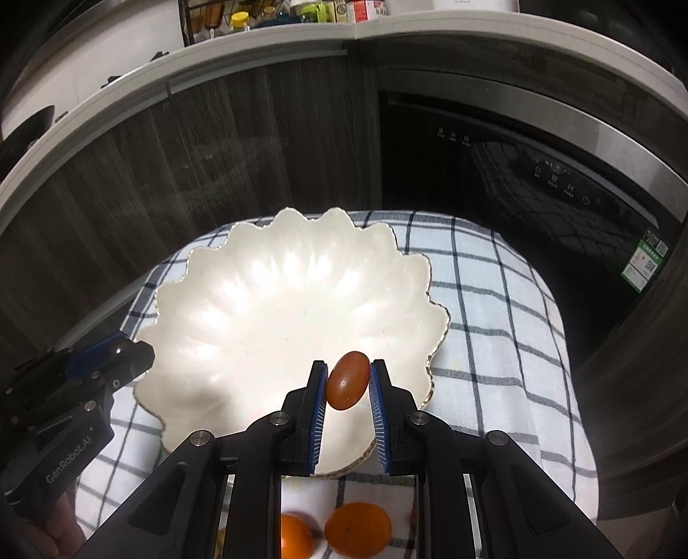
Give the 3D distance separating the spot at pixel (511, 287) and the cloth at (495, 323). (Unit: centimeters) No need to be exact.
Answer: The distance separating the spot at pixel (511, 287) and the cloth at (495, 323) is roughly 6 cm.
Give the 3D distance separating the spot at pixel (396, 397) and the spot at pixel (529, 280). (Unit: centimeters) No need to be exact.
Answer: The distance separating the spot at pixel (396, 397) and the spot at pixel (529, 280) is roughly 28 cm.
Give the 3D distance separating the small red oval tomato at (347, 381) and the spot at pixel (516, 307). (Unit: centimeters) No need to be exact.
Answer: The distance separating the small red oval tomato at (347, 381) and the spot at pixel (516, 307) is roughly 24 cm.
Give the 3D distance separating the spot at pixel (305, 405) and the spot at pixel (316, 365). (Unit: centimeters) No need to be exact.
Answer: The distance separating the spot at pixel (305, 405) and the spot at pixel (316, 365) is roughly 3 cm.
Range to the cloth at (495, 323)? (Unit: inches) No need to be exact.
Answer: In this image, the depth of the cloth at (495, 323) is roughly 10 in.
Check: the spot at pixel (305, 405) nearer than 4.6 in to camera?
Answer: yes
